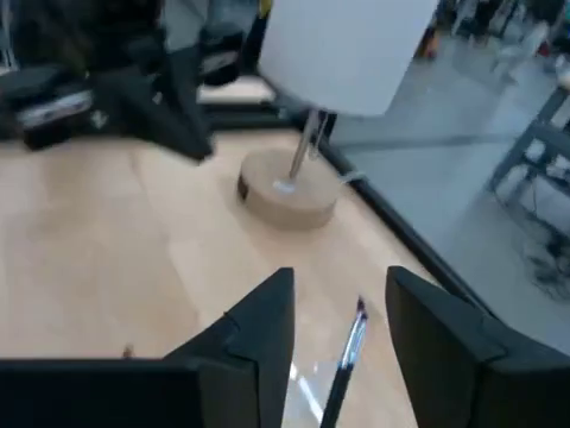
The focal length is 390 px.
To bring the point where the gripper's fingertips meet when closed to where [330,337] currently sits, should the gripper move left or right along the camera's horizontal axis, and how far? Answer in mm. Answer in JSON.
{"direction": "right", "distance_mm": 31}

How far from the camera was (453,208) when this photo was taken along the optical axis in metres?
2.231

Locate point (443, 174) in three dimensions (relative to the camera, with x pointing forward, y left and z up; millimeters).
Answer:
(2525, -1055, 264)

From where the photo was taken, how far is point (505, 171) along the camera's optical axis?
2514 mm

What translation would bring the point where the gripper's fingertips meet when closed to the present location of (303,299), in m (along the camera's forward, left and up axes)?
(0.305, -0.005, -0.072)

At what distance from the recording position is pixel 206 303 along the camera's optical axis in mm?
379

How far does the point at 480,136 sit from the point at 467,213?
52.75 inches

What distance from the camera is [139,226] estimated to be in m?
0.429

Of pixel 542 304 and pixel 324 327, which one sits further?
pixel 542 304

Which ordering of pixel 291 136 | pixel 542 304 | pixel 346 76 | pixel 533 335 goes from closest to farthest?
pixel 346 76
pixel 291 136
pixel 533 335
pixel 542 304

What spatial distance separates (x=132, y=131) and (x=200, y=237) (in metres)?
0.181

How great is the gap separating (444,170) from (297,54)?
8.044ft

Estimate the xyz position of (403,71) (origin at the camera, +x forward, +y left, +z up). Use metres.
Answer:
(0.399, -0.124, 0.148)

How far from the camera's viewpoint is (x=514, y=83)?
4.890m

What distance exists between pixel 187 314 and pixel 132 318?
4.7cm

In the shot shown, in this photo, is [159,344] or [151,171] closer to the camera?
[159,344]

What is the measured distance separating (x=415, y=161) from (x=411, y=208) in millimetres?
564

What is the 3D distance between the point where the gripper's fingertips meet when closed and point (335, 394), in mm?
200

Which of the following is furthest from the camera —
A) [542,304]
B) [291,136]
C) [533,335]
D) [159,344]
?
[542,304]

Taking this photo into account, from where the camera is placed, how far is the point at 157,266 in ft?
1.300

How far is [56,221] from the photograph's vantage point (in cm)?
40.4

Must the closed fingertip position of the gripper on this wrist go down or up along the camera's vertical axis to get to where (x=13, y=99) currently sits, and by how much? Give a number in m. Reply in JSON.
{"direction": "up", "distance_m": 0.090}

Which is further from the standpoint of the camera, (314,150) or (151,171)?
(314,150)

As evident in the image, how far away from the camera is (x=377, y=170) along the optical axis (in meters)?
2.314

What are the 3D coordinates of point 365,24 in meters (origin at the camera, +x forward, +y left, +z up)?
(0.343, -0.072, 0.169)

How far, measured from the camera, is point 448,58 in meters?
4.863

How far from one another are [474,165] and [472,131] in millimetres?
660
